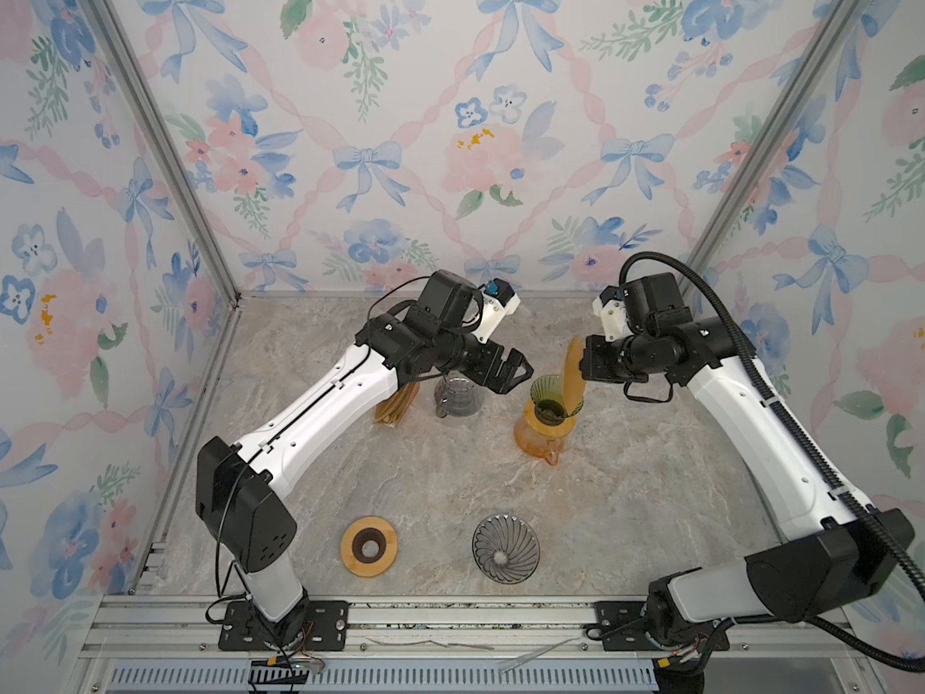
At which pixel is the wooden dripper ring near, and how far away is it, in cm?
(369, 546), 83.6 cm
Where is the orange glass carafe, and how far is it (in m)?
(539, 440), 0.882 m
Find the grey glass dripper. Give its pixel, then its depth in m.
(505, 549), 0.814 m
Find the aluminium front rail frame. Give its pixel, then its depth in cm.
(395, 646), 74.1 cm
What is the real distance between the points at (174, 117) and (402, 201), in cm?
48.2
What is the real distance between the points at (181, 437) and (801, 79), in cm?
140.7
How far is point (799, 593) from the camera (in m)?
0.43
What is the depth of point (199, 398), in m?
1.09
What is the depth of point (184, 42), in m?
0.82
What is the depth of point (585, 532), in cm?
86.1
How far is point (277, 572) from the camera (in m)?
0.57
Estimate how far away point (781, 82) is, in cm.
87.8
